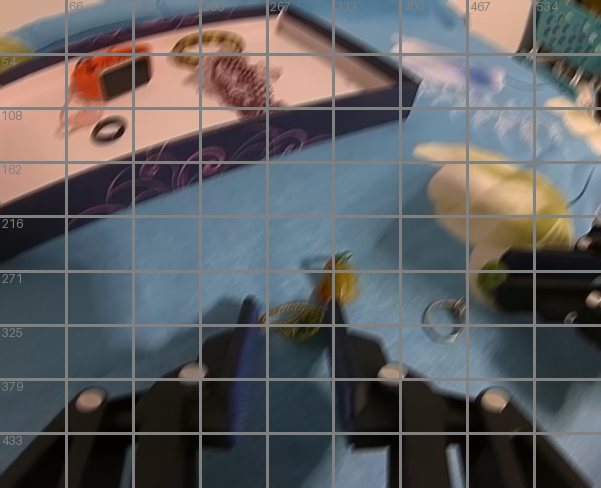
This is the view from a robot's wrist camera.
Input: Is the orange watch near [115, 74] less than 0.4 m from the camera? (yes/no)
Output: yes
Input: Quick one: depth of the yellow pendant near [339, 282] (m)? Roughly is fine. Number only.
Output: 0.13
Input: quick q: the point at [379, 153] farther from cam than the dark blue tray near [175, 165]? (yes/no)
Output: yes
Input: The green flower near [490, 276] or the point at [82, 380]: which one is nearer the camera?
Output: point at [82, 380]
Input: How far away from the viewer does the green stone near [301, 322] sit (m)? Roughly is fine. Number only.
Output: 0.13
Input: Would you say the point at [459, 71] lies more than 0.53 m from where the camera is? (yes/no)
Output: no
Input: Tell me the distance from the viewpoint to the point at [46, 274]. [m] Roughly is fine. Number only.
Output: 0.12
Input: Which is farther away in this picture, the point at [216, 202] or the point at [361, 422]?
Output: point at [216, 202]
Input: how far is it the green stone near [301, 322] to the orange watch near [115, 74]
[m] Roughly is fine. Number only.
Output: 0.20
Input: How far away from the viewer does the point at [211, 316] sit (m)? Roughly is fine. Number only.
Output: 0.13
